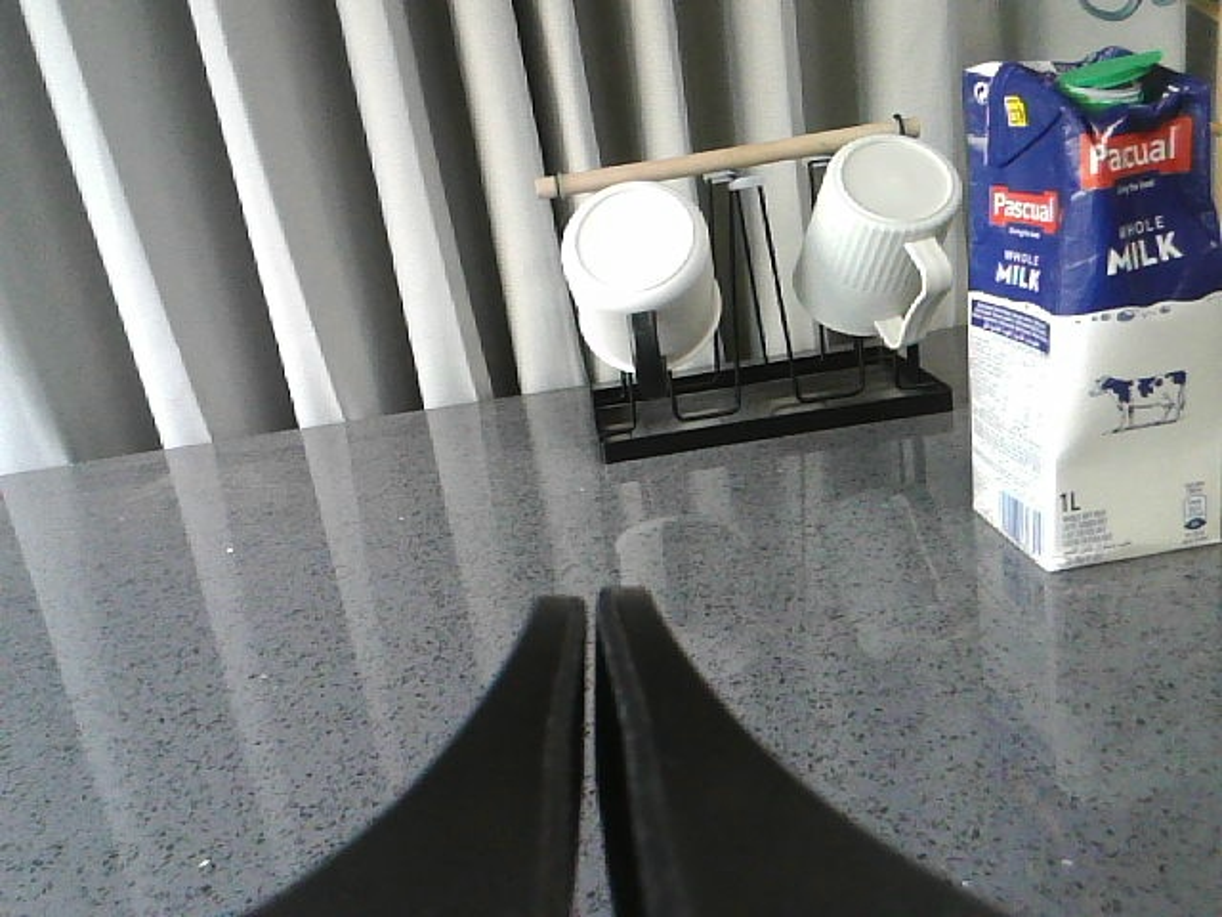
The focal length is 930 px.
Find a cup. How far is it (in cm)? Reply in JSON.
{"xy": [871, 276], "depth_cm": 54.1}
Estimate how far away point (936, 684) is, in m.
0.326
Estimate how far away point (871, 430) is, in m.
0.567
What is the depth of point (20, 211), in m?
0.751
